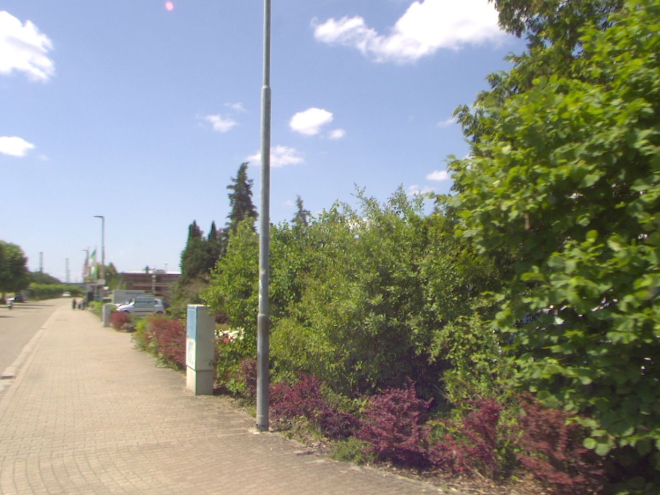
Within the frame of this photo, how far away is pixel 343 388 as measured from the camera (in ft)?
23.1

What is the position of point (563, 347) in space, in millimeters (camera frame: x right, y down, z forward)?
(1801, 750, 4508)

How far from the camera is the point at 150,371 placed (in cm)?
1206

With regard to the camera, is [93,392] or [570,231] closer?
[570,231]

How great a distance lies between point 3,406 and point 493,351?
6.72 m

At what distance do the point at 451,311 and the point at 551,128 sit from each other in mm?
2123

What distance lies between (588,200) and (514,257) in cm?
119

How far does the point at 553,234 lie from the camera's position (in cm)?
451

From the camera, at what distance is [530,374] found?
4.77 meters

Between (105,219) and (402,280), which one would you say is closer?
(402,280)

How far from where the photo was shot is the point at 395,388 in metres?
6.20

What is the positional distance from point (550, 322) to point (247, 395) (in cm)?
448

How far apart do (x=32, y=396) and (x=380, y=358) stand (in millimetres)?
5912

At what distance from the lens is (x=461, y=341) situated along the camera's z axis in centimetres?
555

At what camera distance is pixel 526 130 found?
4417mm

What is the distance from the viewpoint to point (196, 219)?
31.9 meters

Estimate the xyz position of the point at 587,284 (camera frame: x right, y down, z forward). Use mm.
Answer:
(1629, 226, 3721)

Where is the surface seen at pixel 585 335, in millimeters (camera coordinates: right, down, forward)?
(1774, 590, 4049)

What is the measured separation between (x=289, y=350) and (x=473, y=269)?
268cm

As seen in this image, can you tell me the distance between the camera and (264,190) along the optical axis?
262 inches

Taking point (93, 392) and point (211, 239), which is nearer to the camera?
point (93, 392)

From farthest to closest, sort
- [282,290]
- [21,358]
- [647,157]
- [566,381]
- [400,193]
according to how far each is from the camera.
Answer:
1. [21,358]
2. [282,290]
3. [400,193]
4. [566,381]
5. [647,157]

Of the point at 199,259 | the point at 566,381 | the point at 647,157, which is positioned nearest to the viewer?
the point at 647,157
